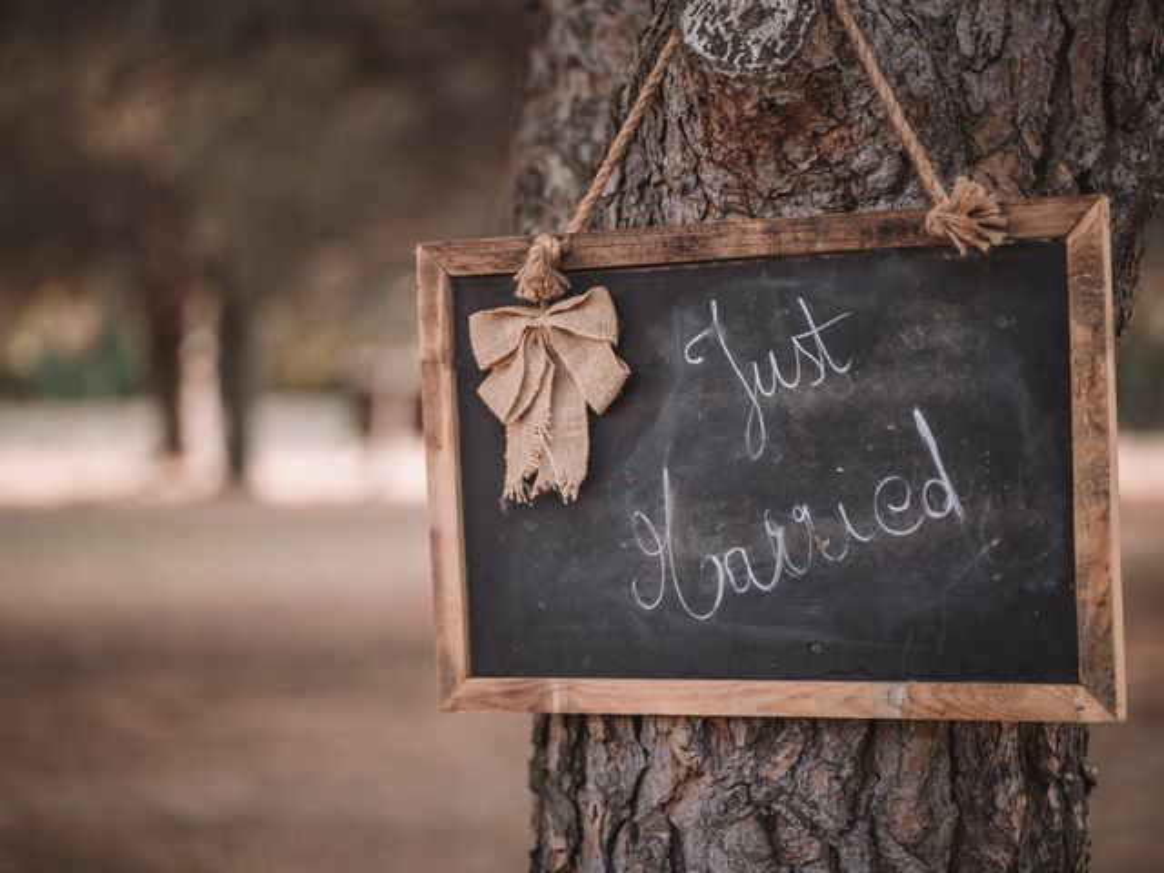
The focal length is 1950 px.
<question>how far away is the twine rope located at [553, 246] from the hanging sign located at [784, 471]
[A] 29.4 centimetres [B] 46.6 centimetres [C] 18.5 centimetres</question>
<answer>[C]</answer>
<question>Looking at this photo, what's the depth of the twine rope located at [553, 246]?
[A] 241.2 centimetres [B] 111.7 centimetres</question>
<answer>[B]</answer>
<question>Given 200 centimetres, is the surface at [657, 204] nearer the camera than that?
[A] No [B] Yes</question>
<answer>[B]</answer>
